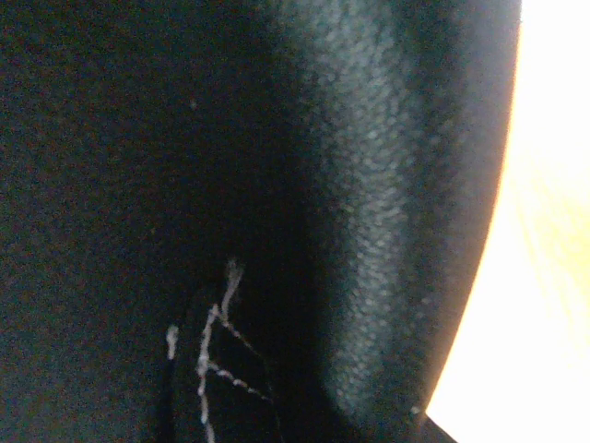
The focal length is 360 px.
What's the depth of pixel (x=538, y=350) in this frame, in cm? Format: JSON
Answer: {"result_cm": 30.9}
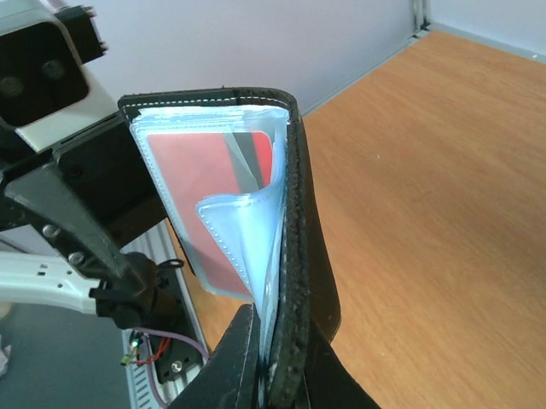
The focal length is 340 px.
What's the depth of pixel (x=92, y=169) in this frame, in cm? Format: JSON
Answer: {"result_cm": 17.7}
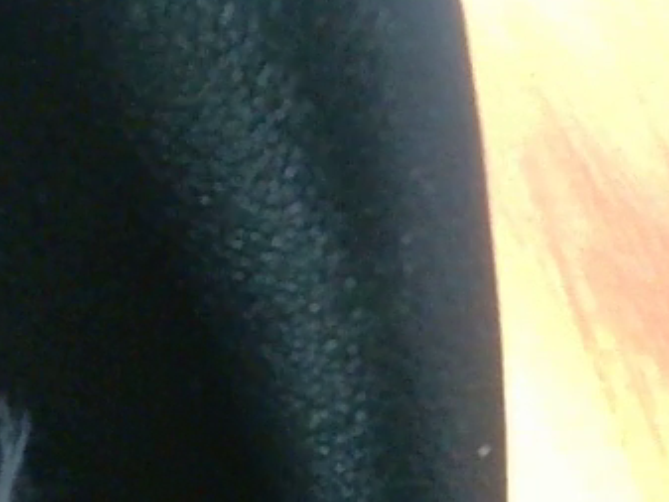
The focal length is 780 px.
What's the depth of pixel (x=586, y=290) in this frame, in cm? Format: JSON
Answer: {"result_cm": 40.2}
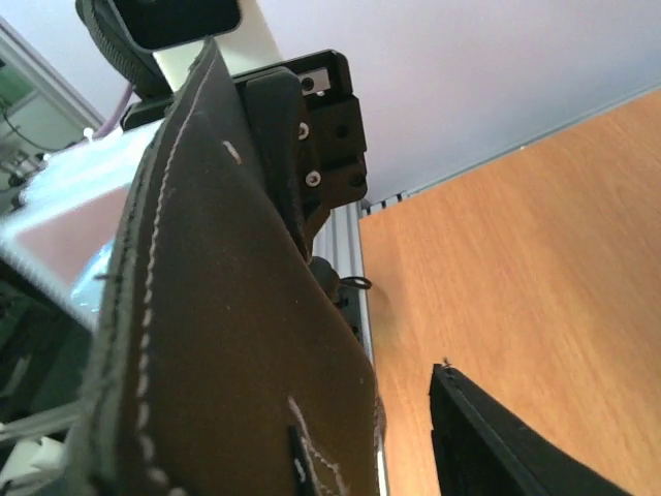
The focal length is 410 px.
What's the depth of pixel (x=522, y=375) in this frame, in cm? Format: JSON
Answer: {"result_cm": 40.0}
